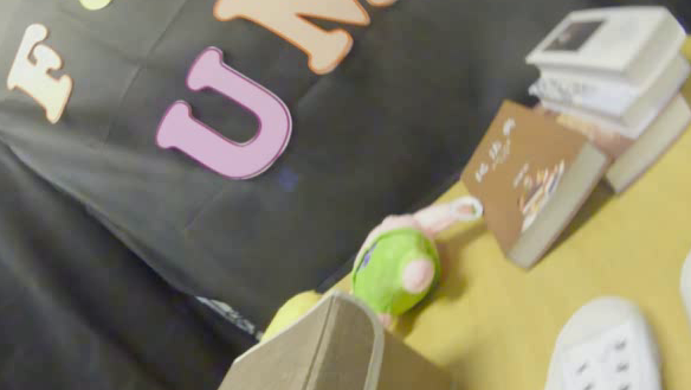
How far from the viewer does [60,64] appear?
2.921ft

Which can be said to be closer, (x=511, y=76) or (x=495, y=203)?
(x=495, y=203)

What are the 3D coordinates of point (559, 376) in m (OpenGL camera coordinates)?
(0.195, -0.160, -0.264)

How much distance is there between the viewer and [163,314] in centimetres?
91.1

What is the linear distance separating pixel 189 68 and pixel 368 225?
62.4 centimetres

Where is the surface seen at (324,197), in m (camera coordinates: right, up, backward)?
(-0.049, -0.006, -0.942)

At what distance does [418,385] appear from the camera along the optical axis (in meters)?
0.298

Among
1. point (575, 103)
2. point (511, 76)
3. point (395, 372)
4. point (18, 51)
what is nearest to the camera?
point (395, 372)

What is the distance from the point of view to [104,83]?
90.1 cm

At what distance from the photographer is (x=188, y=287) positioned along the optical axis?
1048 millimetres

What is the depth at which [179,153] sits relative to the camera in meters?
0.956

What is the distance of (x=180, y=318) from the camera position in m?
0.937

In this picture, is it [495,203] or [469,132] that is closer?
[495,203]

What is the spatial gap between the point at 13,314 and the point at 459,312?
3.020 feet

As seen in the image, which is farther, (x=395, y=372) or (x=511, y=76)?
(x=511, y=76)

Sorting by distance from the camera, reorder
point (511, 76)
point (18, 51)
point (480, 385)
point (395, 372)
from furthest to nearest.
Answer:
point (18, 51)
point (511, 76)
point (480, 385)
point (395, 372)

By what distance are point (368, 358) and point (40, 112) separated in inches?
50.82

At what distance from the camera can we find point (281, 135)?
35.45 inches

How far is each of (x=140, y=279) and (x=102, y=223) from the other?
9.97 inches

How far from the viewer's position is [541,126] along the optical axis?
0.477m

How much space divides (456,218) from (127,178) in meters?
0.905

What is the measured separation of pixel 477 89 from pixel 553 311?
1.948 ft

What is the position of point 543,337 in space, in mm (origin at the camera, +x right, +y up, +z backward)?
(203, -143, -323)
